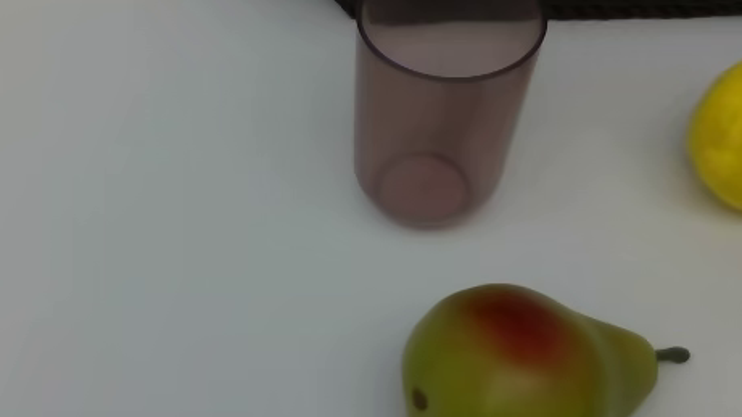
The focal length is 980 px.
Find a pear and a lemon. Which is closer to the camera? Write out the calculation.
Pear: pixel (517, 380), depth ≈ 27.6 cm
Lemon: pixel (725, 139), depth ≈ 34.9 cm
Comparison: 27.6 < 34.9
Answer: pear
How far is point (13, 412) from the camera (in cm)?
33.5
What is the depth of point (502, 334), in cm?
28.2
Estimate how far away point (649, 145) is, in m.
0.39
